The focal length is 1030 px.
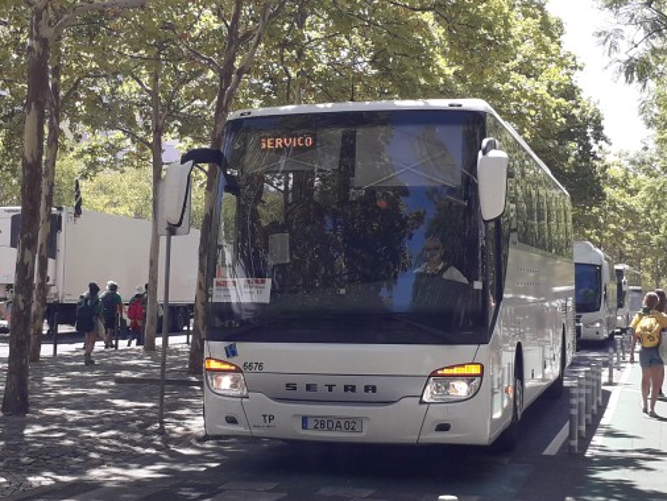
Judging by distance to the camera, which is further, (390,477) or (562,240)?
(562,240)

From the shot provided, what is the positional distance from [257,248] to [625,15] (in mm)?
16036

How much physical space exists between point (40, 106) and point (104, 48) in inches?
240

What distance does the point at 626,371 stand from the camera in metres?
24.9

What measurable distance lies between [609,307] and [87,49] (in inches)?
984

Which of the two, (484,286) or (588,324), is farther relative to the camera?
(588,324)

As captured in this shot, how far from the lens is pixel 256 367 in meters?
9.39

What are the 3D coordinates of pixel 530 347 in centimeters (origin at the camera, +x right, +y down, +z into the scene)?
(240, 118, 1254)

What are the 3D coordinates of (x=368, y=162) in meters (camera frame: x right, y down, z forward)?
(0.32, -0.80, 9.47)

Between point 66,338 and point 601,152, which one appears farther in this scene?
point 601,152

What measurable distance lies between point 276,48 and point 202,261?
4374 mm

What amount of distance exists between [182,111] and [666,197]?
65.3 ft

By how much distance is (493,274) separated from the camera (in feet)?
30.7

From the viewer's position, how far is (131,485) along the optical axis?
8959 mm

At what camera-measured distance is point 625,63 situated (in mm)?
23131

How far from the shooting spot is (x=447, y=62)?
68.5 feet

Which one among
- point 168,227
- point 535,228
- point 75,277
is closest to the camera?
point 168,227

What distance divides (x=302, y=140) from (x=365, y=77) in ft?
36.5

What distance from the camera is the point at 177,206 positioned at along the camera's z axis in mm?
9907

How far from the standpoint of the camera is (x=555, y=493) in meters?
8.77

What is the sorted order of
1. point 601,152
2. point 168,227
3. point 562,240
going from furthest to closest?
point 601,152
point 562,240
point 168,227

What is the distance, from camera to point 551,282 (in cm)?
1552

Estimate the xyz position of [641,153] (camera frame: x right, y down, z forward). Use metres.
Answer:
(14.47, -4.55, 48.58)
